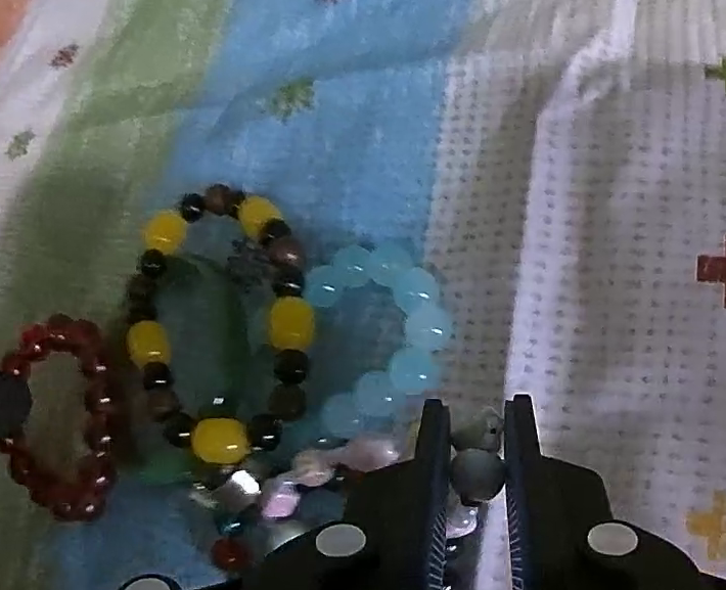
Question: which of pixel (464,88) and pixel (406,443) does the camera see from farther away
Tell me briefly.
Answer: I'd go with pixel (464,88).

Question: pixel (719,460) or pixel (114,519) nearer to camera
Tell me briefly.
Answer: Pretty sure it's pixel (719,460).

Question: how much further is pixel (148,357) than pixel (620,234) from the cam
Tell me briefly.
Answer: That's about 0.032 metres.

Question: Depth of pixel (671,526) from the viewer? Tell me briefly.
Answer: 0.115 metres.

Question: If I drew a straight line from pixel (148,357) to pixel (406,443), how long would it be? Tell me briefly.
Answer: roughly 0.078 metres

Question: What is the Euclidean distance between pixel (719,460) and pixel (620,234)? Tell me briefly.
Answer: They're about 0.059 metres apart.

